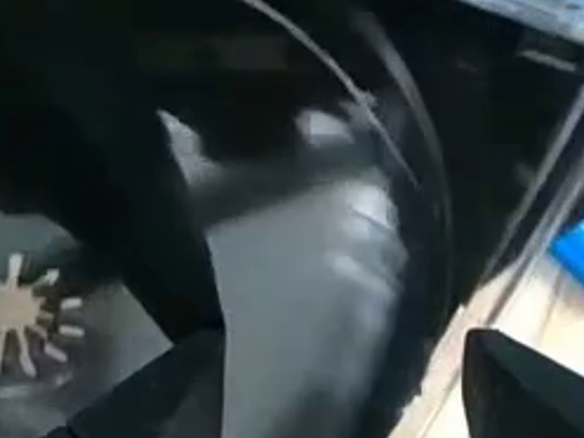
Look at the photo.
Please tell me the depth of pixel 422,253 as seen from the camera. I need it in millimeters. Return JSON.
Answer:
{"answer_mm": 120}
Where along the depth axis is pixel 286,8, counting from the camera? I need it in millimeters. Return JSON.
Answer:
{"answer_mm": 105}
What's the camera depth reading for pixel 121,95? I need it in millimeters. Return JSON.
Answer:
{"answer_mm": 110}
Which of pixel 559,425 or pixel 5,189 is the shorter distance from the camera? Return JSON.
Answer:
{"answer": "pixel 559,425"}
